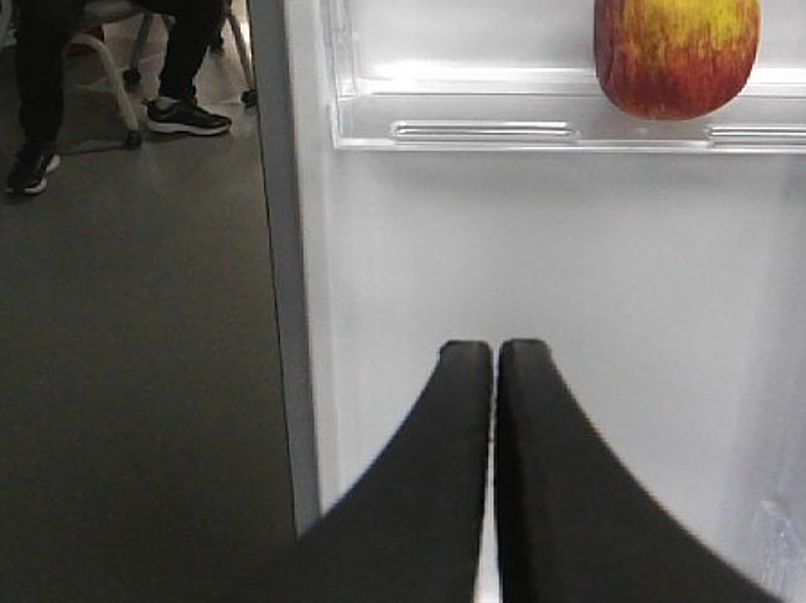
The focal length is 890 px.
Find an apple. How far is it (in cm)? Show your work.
Location: (675, 24)
Opposite edges: (595, 41), (758, 41)
Size in the image = 758 - 595 = 163 px
Physical size ≈ 6.5 cm
Depth = focal length × physical size / size in the image = 890 × 6.5 / 163 = 35.5 cm
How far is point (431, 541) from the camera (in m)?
0.07
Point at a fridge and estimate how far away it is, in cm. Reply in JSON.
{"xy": [763, 282], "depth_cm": 48.3}
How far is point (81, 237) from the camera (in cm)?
237.6
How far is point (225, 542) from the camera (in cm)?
141.0
